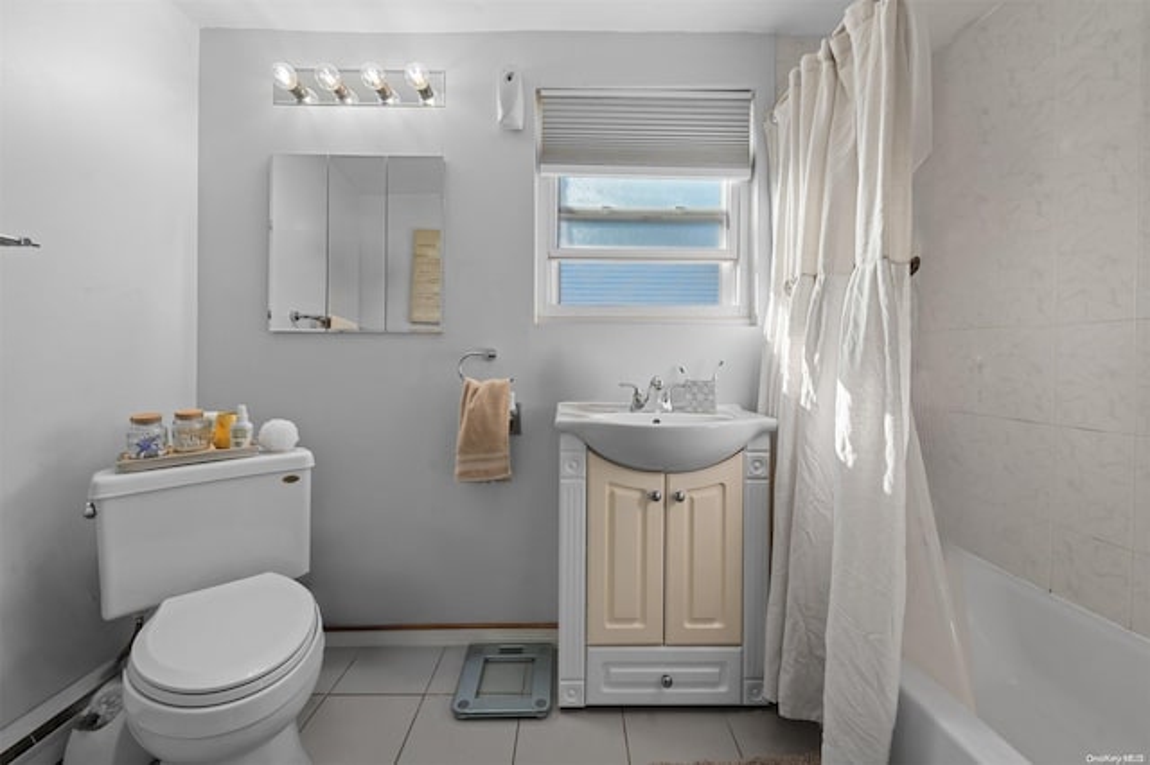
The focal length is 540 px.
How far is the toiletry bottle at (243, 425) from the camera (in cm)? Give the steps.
Opposite edges: (242, 404), (242, 448)
Real size ≈ 13.4 cm
Apparent size = 448 - 404 = 44 px
Distance = focal length * real size / apparent size = 540 * 13.4 / 44 = 164.5 cm
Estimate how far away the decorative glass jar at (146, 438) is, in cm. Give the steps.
Opposite edges: (146, 412), (146, 458)
Real size ≈ 12.7 cm
Apparent size = 458 - 412 = 46 px
Distance = focal length * real size / apparent size = 540 * 12.7 / 46 = 149.1 cm
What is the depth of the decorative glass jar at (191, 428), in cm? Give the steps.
Opposite edges: (191, 408), (191, 452)
Real size ≈ 12.6 cm
Apparent size = 452 - 408 = 44 px
Distance = focal length * real size / apparent size = 540 * 12.6 / 44 = 154.6 cm
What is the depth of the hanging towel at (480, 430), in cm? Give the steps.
Opposite edges: (485, 379), (484, 482)
Real size ≈ 35.3 cm
Apparent size = sqrt((485 - 484)^2 + (482 - 379)^2) = 103 px
Distance = focal length * real size / apparent size = 540 * 35.3 / 103 = 185.1 cm
